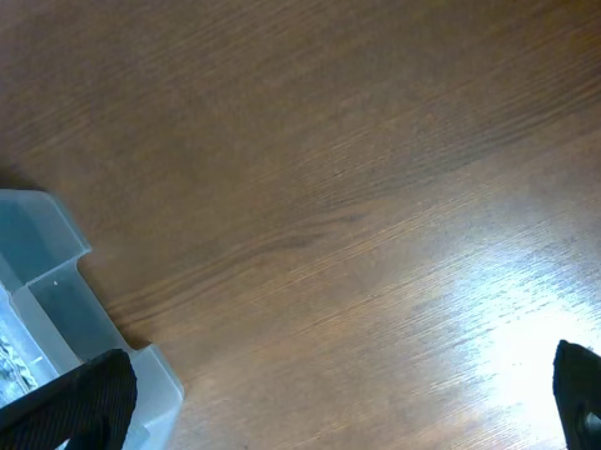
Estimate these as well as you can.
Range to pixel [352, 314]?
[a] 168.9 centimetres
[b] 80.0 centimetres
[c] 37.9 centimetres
[c] 37.9 centimetres
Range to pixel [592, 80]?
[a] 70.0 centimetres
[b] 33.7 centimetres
[b] 33.7 centimetres
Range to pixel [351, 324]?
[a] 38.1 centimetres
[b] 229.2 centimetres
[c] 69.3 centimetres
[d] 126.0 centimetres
[a] 38.1 centimetres
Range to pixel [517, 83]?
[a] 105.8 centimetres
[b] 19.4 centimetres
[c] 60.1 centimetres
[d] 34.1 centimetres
[d] 34.1 centimetres
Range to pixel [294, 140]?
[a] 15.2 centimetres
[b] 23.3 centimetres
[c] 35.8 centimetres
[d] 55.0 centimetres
[c] 35.8 centimetres
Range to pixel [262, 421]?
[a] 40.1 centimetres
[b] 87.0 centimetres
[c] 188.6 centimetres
[a] 40.1 centimetres
